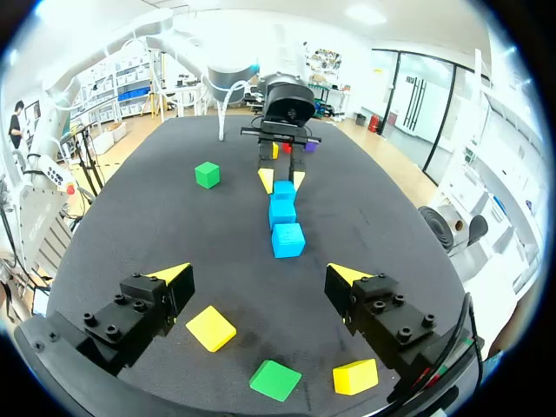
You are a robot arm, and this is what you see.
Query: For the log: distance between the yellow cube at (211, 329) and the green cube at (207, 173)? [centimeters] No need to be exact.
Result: 22 cm.
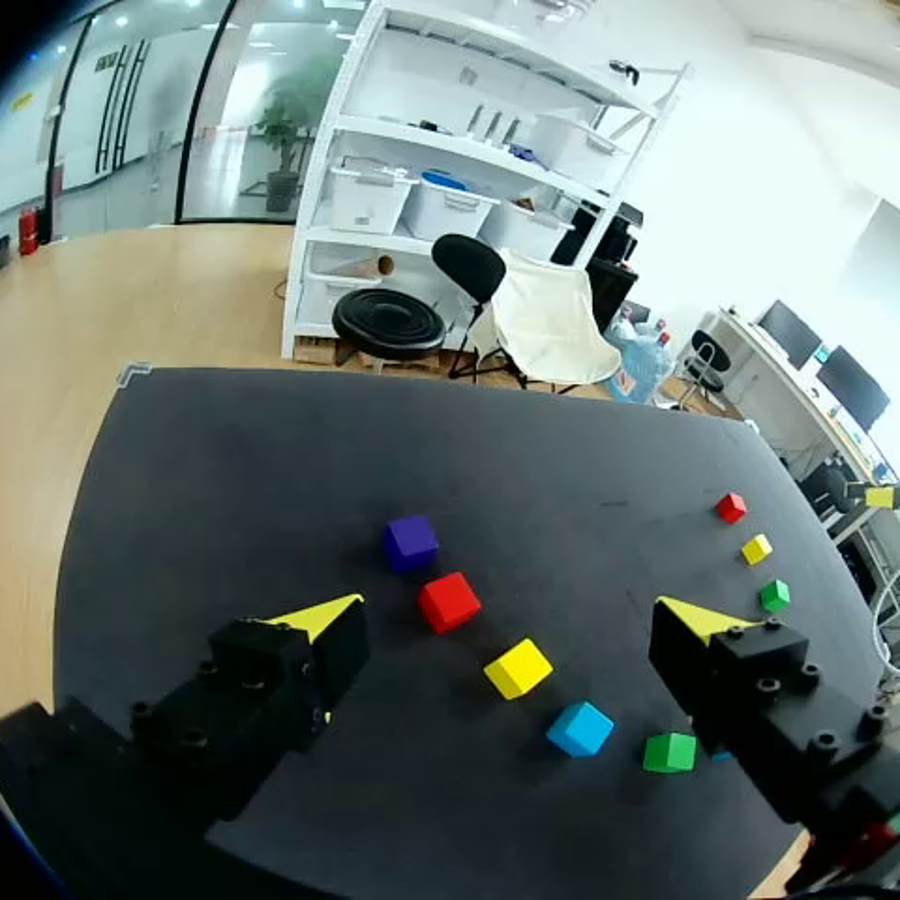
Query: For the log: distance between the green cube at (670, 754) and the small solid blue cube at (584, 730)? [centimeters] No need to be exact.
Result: 8 cm.
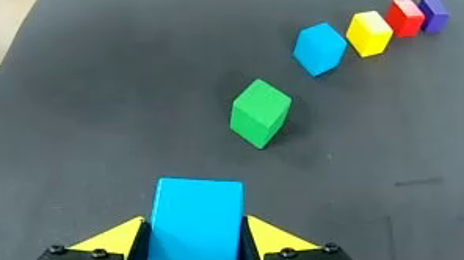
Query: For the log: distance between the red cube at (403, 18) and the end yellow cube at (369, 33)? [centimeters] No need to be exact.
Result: 7 cm.
